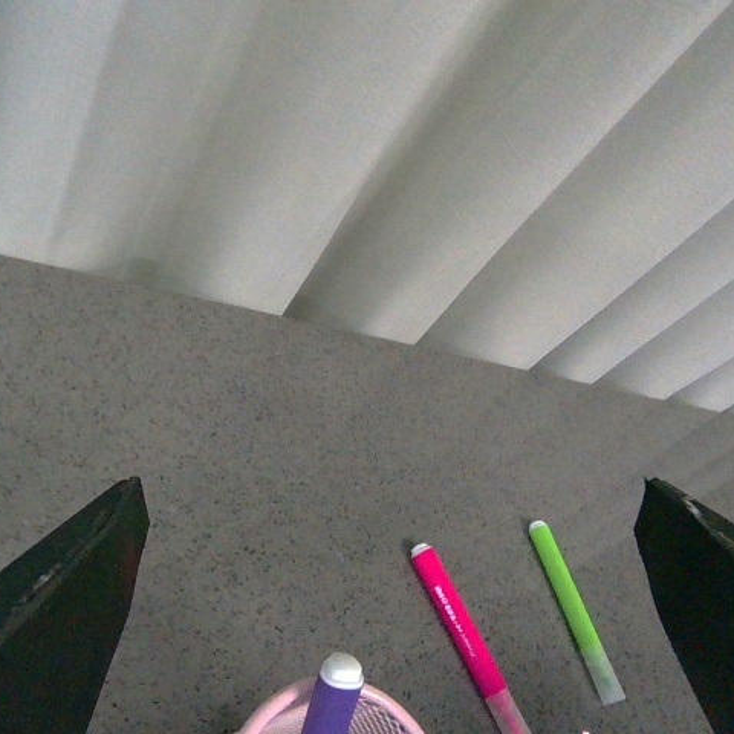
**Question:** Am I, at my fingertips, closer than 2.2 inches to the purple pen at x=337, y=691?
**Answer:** No.

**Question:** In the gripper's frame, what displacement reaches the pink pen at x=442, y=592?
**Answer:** Right: 2.4 inches / down: 9.5 inches / forward: 7.4 inches.

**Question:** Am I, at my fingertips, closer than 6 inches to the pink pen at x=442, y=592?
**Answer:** No.

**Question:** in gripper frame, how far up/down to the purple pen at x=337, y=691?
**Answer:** Down: 4.5 inches.

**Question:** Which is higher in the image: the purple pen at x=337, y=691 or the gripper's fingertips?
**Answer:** The gripper's fingertips.

